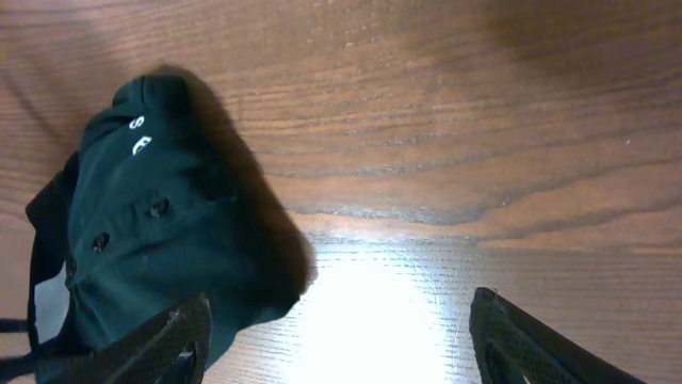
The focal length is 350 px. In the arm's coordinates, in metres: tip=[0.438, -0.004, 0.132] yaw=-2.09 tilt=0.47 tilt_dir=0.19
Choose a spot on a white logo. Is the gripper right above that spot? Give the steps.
White logo: pixel (143, 142)
Going straight down, the gripper lands at: (407, 227)
Gap right in the image ≈ -0.174 m
Gap up in the image ≈ 0.057 m
Image right, in the arm's axes = (cos(yaw), sin(yaw)) = (cos(-2.09), sin(-2.09)) = (-0.496, -0.868)
Image up, in the arm's axes = (-sin(yaw), cos(yaw)) = (0.868, -0.496)
Move = gap right × image right + gap up × image up = -0.174 × (-0.496, -0.868) + 0.057 × (0.868, -0.496) = (0.136, 0.123) m
Goal = tip + move = (0.438, -0.004) + (0.136, 0.123) = (0.574, 0.119) m
Distance to move = √(0.136² + 0.123²) = 0.183 m
Lined up (within 0.02 m)? 0.183 ≥ 0.02, so no
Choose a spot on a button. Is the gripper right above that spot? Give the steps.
Button: pixel (100, 241)
Going straight down, the gripper lands at: (407, 227)
Gap right in the image ≈ -0.202 m
Gap up in the image ≈ -0.012 m
Image right, in the arm's axes = (cos(yaw), sin(yaw)) = (cos(-2.09), sin(-2.09)) = (-0.496, -0.868)
Image up, in the arm's axes = (-sin(yaw), cos(yaw)) = (0.868, -0.496)
Move = gap right × image right + gap up × image up = -0.202 × (-0.496, -0.868) + (-0.012) × (0.868, -0.496) = (0.090, 0.181) m
Goal = tip + move = (0.438, -0.004) + (0.090, 0.181) = (0.528, 0.177) m
Distance to move = √(0.090² + 0.181²) = 0.202 m
Lined up (within 0.02 m)? 0.202 ≥ 0.02, so no
